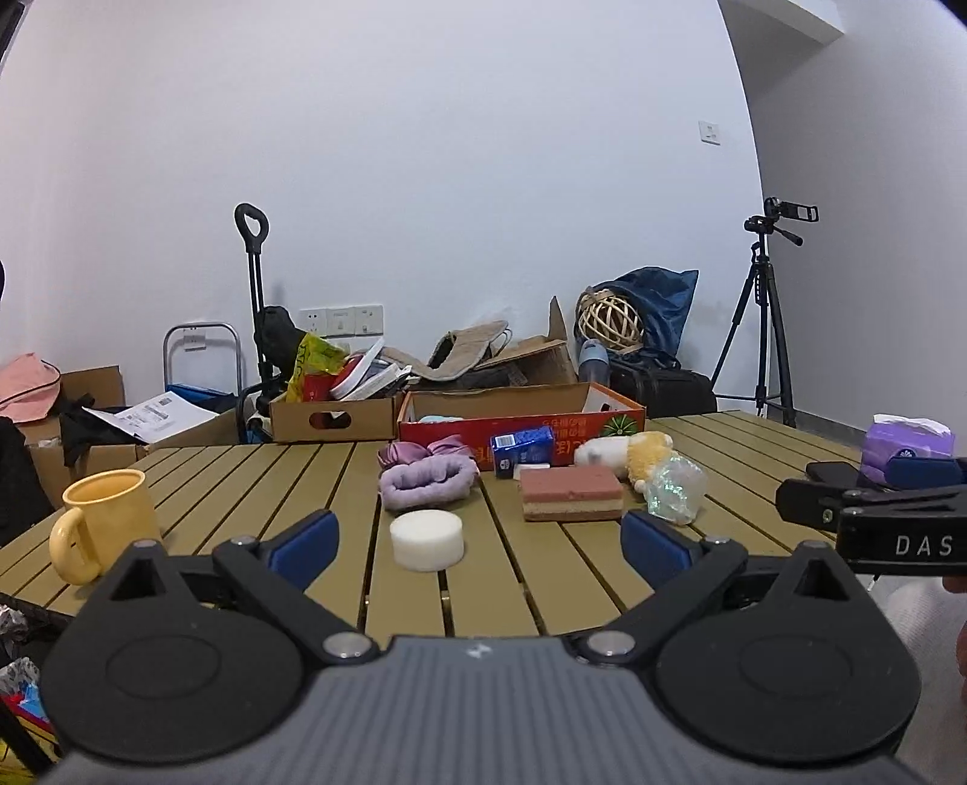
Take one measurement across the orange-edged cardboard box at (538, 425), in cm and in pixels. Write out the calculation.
True span ≈ 32.5 cm
Endpoints: (398, 433), (644, 420)
Apparent span = √((644 - 398)² + (433 - 420)²) = 246 px
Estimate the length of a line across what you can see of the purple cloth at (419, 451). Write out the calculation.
True span ≈ 10.4 cm
Endpoints: (378, 457), (465, 445)
Apparent span = √((465 - 378)² + (457 - 445)²) = 88 px
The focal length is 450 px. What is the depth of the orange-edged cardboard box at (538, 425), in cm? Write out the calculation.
Distance = focal length × true span / apparent span = 450 × 32.5 / 246 = 59.5 cm
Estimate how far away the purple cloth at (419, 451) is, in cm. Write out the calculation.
Distance = focal length × true span / apparent span = 450 × 10.4 / 88 = 53.2 cm
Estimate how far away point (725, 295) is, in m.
1.403
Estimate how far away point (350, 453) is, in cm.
68.3
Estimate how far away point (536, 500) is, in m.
0.423
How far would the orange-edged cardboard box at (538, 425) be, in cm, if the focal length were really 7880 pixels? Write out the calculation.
Distance = focal length × true span / apparent span = 7880 × 32.5 / 246 = 1041.1 cm
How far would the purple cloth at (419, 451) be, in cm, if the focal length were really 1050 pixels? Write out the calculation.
Distance = focal length × true span / apparent span = 1050 × 10.4 / 88 = 124.1 cm
